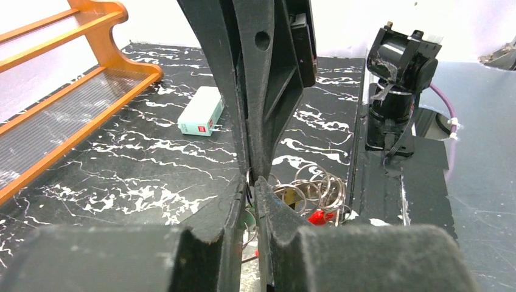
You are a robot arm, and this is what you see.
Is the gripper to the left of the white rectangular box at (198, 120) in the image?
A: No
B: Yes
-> A: No
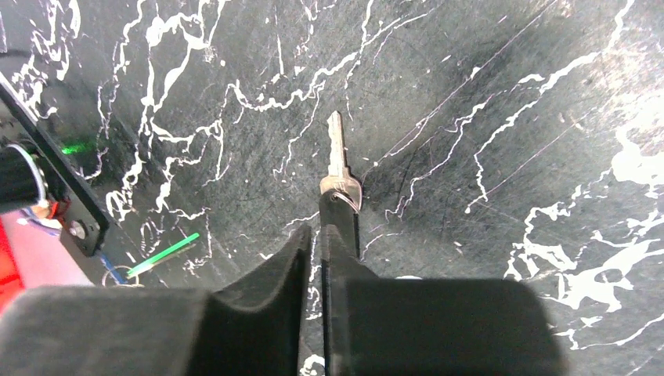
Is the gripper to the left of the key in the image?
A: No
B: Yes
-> B: Yes
